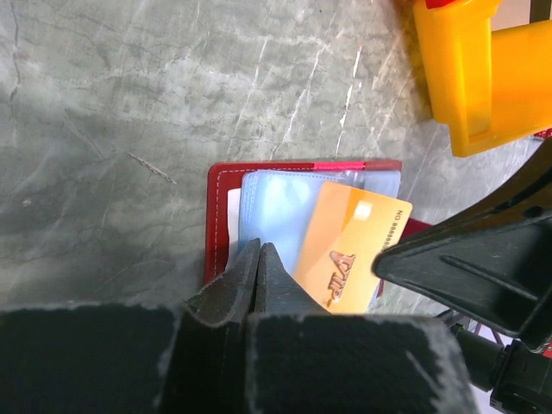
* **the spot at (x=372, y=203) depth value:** 176 mm
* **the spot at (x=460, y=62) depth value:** 193 mm
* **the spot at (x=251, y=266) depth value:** 110 mm
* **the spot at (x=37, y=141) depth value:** 92 mm
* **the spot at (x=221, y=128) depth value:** 132 mm
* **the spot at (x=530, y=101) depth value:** 241 mm
